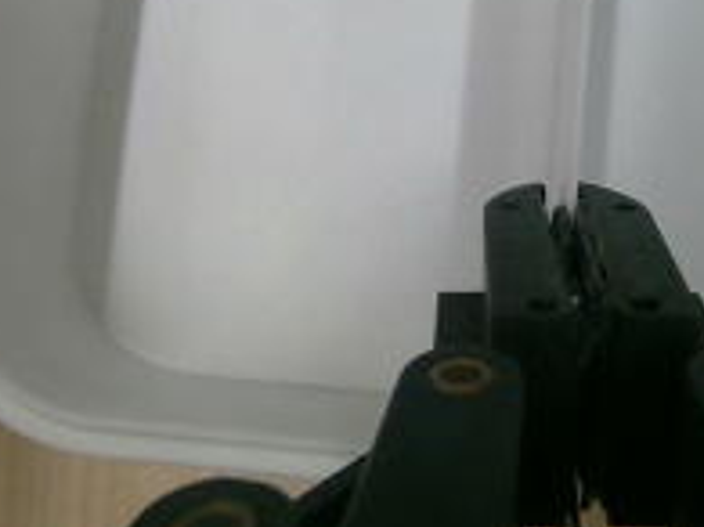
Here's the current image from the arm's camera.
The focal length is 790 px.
Q: How far from the camera would you say the spot at pixel (305, 232) is? Answer in a sentence.
A: Its depth is about 18.2 centimeters.
Q: what is distance of the spot at pixel (41, 73) to the camera
Answer in a sentence.
A: It's about 16.8 centimeters away.
Q: How far off is the spot at pixel (48, 279) from whoever took this picture? Answer in a sentence.
A: I'd say 17.9 centimeters.
Q: The spot at pixel (565, 312) is how far from the camera? Answer in a sentence.
A: I'd say 7.8 centimeters.
Q: Quick one: depth of the spot at pixel (481, 12)? Tell me briefly.
A: Roughly 17.6 centimeters from the viewpoint.
